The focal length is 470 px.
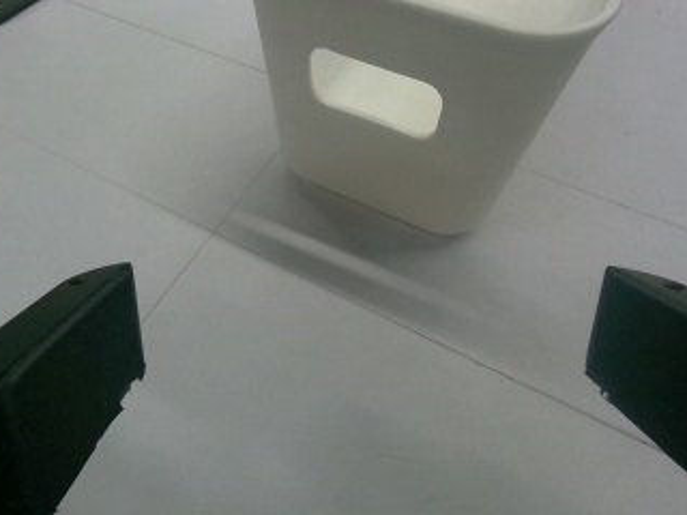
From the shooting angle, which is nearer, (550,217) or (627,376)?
(627,376)

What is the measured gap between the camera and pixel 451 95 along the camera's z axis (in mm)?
123

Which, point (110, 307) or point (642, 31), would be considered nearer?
point (110, 307)

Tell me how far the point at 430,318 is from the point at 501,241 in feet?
0.151

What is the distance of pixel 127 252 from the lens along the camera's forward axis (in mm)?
181

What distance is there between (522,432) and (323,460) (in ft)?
0.213

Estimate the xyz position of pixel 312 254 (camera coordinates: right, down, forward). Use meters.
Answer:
(-0.012, -0.001, 0.184)

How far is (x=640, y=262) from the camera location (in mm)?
188

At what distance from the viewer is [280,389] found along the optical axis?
0.157 metres

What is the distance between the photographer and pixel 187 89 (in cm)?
22.9

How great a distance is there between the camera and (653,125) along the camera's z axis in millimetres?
226

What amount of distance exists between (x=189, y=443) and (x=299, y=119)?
11.4 cm

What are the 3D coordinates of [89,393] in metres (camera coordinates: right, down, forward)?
(-0.039, 0.021, 0.070)

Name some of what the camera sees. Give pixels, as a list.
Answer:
- white bin (434, 97)

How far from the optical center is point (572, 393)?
0.160 m

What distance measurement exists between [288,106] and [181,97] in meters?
0.095

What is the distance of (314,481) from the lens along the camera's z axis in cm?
14.3

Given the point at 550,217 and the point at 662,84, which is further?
the point at 662,84
